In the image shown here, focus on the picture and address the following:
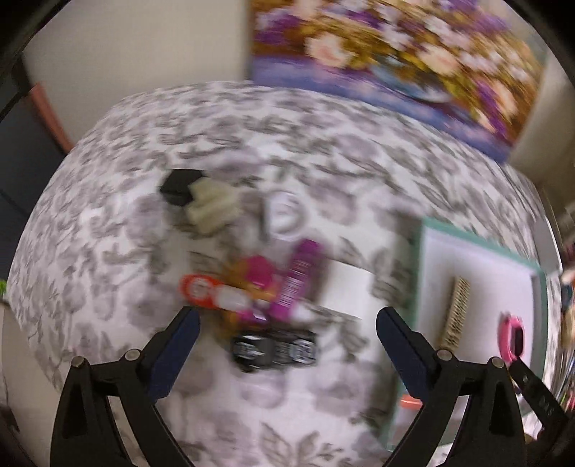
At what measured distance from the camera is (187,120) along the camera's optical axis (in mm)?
326

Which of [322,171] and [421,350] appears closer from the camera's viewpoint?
[421,350]

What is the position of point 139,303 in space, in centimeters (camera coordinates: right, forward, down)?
(-16.0, 19.5, 6.1)

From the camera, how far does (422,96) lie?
0.925 ft

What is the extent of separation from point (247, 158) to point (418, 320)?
274 mm

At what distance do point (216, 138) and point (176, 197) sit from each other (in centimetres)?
13.2

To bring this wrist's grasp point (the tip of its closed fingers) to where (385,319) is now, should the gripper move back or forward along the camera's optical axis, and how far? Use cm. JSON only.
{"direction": "back", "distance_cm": 3.0}

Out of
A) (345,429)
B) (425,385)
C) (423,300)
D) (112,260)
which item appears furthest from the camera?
(112,260)

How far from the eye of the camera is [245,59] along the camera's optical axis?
0.370 metres

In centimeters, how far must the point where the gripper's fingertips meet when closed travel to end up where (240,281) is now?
5.5

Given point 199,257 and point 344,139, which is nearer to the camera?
point 199,257

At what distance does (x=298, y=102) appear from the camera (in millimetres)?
333

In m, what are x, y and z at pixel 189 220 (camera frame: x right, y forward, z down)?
(-0.112, 0.236, -0.030)

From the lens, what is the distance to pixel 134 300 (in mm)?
196

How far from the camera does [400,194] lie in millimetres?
240

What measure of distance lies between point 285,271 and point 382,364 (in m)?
0.131

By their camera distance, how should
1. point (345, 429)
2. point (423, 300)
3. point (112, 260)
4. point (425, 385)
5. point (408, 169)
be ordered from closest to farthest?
point (425, 385) < point (345, 429) < point (423, 300) < point (112, 260) < point (408, 169)

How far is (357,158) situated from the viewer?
0.270 m

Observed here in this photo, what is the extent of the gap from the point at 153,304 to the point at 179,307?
0.033 m

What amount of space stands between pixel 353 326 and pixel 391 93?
40.1 cm

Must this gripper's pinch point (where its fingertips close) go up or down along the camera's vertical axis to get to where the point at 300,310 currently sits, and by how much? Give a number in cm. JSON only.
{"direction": "down", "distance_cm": 2.3}

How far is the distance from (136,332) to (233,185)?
0.204 m

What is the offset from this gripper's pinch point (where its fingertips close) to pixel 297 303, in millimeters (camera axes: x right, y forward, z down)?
(10, 66, 17)

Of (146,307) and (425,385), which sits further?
(146,307)

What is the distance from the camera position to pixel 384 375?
16.6 centimetres

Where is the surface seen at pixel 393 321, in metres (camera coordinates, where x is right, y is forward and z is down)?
(0.051, 0.092, 0.036)

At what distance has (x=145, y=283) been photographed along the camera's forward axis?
0.671ft
